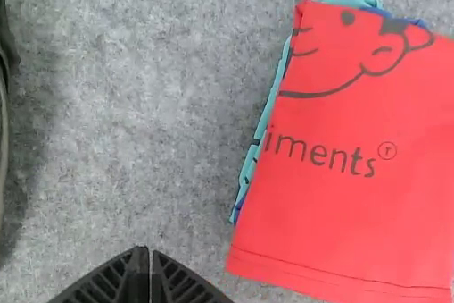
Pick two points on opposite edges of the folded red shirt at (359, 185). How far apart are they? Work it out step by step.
True size ~ 17.4 cm
Endpoints: (332, 302), (400, 18)
Apparent size = sqrt((400 - 332)**2 + (302 - 18)**2) = 292 px
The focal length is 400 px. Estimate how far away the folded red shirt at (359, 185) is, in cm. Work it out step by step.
Depth = focal length * true size / apparent size = 400 * 17.4 / 292 = 23.8 cm
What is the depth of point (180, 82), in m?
0.279
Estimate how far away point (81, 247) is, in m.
0.275
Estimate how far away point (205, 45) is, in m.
0.281
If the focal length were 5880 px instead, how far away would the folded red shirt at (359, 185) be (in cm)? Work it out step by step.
Depth = focal length * true size / apparent size = 5880 * 17.4 / 292 = 350.4 cm
